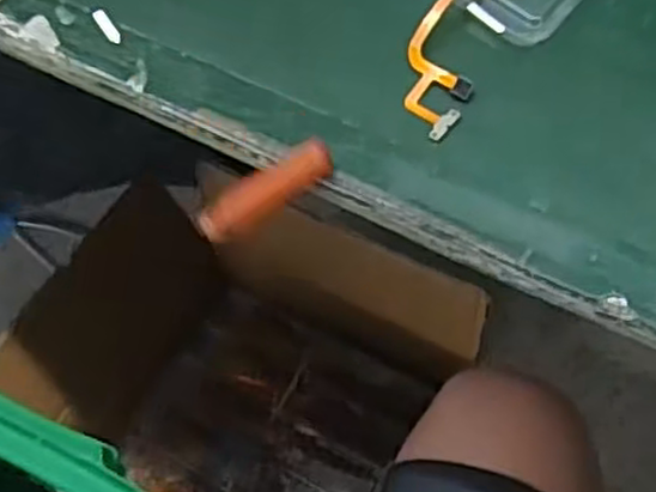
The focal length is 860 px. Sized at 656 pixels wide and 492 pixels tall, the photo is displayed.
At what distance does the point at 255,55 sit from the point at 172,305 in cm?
57.4

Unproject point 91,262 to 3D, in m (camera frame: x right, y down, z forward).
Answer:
(-0.198, 0.012, 0.778)

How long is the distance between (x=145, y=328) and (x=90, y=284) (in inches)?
3.34

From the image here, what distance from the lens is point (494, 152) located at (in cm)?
29.0

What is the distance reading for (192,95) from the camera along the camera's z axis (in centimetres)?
31.9

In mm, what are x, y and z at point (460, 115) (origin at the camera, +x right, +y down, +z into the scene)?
(47, -46, 297)

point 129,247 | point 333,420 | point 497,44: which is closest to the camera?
point 497,44

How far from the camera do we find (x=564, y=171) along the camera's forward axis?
0.284m

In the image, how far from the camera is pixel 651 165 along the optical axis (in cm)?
27.7

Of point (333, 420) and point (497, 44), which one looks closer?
point (497, 44)

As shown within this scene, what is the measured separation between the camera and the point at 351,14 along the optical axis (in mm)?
329

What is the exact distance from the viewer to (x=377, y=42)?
31.9cm

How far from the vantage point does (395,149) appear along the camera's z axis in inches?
11.65

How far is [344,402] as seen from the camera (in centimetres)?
88.6

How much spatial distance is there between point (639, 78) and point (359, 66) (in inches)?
4.06

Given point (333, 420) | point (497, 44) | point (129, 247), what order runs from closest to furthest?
point (497, 44) < point (129, 247) < point (333, 420)

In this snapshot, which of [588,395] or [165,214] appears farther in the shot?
[588,395]

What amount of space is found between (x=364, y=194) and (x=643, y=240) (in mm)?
94

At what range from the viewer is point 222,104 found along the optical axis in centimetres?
31.6

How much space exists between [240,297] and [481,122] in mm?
650

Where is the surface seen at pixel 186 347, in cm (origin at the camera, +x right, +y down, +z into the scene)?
(-14.0, 10.2, 92.0)

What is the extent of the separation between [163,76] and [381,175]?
9.3 centimetres
